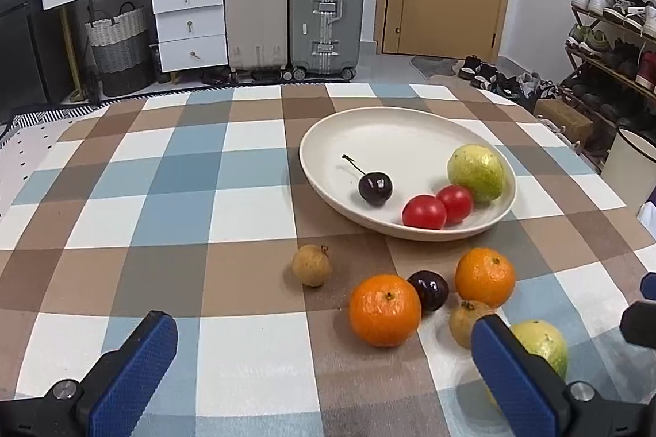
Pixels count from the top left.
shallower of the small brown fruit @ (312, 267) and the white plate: the small brown fruit
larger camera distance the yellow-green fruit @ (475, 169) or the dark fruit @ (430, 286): the yellow-green fruit
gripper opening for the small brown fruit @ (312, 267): 1.0 inches
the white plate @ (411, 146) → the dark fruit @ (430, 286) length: 8.6 inches
